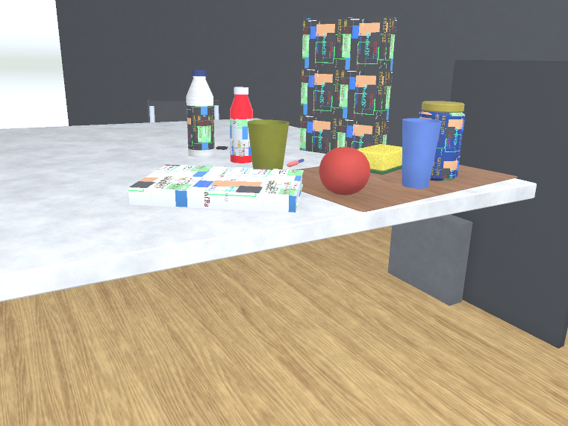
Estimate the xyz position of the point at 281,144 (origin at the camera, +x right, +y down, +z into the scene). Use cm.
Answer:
(-0.5, -12.4, 88.4)

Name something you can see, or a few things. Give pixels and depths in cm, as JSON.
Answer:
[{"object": "book", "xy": [219, 188], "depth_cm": 71.0}, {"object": "cup", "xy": [419, 151], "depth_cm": 81.4}, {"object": "bottle", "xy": [240, 126], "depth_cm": 99.4}]

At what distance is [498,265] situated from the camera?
7.082ft

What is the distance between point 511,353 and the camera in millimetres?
1932

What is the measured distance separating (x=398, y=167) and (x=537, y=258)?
4.335 ft

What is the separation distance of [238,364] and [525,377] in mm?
1055

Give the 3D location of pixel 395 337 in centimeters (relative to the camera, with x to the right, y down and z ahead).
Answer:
(46.4, 51.6, 202.8)

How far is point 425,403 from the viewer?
5.379ft

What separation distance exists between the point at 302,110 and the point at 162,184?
0.52 meters

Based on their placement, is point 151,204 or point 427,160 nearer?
point 151,204

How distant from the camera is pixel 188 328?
2.07 m

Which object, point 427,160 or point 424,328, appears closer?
point 427,160

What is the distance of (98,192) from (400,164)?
1.876ft

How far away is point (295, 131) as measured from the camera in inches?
58.64

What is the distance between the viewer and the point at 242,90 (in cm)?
98.2

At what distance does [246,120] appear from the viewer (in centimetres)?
99.4

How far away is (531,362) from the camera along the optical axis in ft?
6.16

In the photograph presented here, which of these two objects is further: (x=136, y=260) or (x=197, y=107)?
(x=197, y=107)
